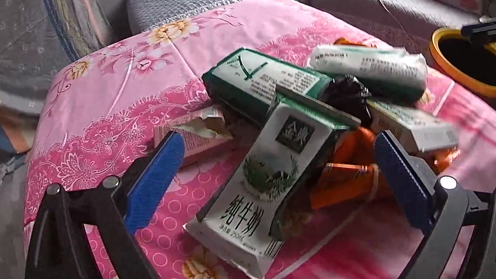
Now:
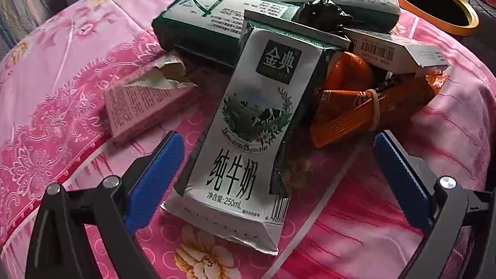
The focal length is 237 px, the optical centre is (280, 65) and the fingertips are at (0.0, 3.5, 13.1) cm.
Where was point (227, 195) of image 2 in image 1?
[235, 229]
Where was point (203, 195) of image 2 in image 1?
[216, 225]
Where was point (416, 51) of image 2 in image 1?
[424, 133]
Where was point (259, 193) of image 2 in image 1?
[260, 233]
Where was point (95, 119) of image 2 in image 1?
[143, 147]
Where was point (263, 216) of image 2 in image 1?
[258, 251]
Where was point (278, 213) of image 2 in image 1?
[271, 251]
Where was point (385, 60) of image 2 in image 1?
[395, 138]
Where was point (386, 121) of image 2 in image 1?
[381, 194]
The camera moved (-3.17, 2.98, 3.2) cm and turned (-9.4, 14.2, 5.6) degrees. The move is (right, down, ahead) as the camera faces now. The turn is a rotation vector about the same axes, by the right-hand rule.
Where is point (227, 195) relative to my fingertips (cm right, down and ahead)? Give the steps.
Match in image 1: (235, 229)
Lens distortion: noticeable, but triangulation still works here
Corrected for the turn = (235, 229) rotated by (9.4, -14.2, -5.6) degrees = (192, 192)
Disparity in x = 192 - 227 = -35 px
Pixels from centre = 192 - 280 = -88 px
Depth = (focal length × move right - pixels from centre × move ahead) / disparity = (237 × (-3.17) - (-88) × 3.2) / (-35) = (-751.29 - (-281.6)) / (-35) = -469.69 / (-35) = 13.4 cm
Right of the camera ≈ -3.4 cm
Down from the camera ≈ 8.4 cm
Offset = (right, down, depth) - fingertips = (-3.4, 8.4, 13.4) - (0.0, 3.5, 13.1) = (-3.4, 4.9, 0.3) cm
Would closing now pinch that exact spot? no
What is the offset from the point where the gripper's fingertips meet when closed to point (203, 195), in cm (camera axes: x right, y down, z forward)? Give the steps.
Match in image 1: (216, 225)
Lens distortion: noticeable, but triangulation still works here
Corrected for the turn = (216, 225) rotated by (9.4, -14.2, -5.6) degrees = (172, 193)
Disparity in x = 172 - 203 = -31 px
Pixels from centre = 172 - 280 = -108 px
Depth = (focal length × move right - pixels from centre × move ahead) / disparity = (237 × (-3.17) - (-108) × 3.2) / (-31) = (-751.29 - (-345.6)) / (-31) = -405.69 / (-31) = 13.1 cm
Right of the camera ≈ -5.0 cm
Down from the camera ≈ 8.5 cm
Offset = (right, down, depth) - fingertips = (-5.0, 8.5, 13.1) - (0.0, 3.5, 13.1) = (-5.0, 5.0, 0.0) cm
Would closing now pinch that exact spot? no
